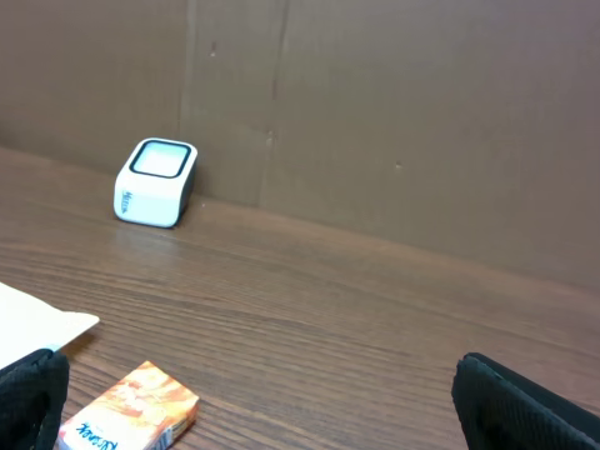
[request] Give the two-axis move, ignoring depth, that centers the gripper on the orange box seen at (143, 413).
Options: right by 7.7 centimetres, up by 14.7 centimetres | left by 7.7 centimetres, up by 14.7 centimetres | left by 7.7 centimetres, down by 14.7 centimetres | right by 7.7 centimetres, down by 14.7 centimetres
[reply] left by 7.7 centimetres, down by 14.7 centimetres
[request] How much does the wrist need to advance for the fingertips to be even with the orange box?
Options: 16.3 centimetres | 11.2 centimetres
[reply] 11.2 centimetres
